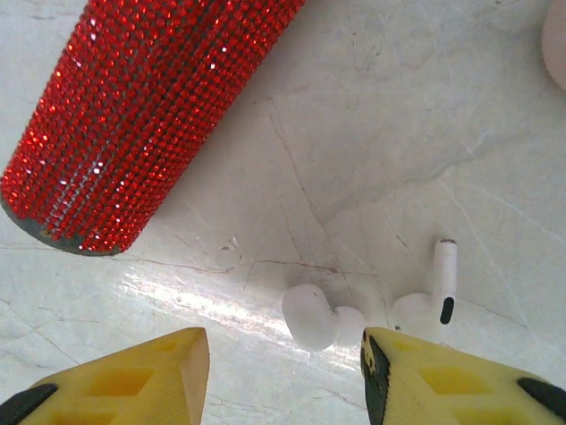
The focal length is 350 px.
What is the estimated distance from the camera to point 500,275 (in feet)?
0.354

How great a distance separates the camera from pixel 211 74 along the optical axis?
8.0 centimetres

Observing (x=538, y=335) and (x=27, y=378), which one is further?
(x=27, y=378)

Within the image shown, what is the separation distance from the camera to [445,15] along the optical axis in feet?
0.318

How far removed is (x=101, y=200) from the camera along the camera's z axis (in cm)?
8.7

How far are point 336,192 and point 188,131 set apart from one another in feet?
0.160

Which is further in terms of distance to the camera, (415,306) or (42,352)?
(42,352)

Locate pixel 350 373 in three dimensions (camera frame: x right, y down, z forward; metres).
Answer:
(0.024, 0.056, 0.122)

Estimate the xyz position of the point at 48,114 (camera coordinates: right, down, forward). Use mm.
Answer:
(-55, -23, 81)

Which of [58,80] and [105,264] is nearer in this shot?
[58,80]

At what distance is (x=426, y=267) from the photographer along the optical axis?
0.111 metres

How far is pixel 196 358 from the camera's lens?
0.081 metres

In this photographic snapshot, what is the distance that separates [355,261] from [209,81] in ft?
0.228

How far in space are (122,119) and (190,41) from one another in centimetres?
2.3

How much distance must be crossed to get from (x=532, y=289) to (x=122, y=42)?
0.130 metres

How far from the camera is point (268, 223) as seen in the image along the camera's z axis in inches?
4.56

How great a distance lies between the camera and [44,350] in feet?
0.460
